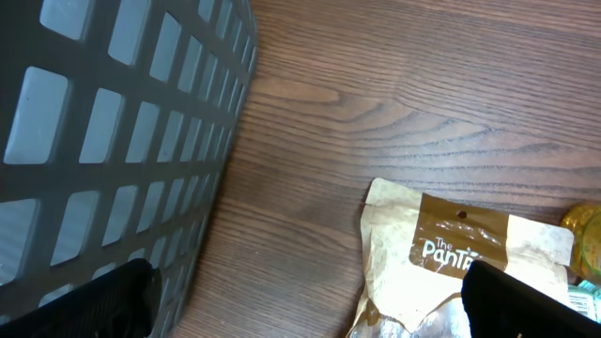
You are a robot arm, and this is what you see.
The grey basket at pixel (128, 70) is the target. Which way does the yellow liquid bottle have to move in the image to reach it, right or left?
Left
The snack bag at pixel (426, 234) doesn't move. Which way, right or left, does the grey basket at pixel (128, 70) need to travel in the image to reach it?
Right
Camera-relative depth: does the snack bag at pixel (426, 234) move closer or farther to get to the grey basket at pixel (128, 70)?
Closer
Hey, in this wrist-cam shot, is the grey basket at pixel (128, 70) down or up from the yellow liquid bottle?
Up
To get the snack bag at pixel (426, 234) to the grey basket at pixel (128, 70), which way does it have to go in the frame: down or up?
Up
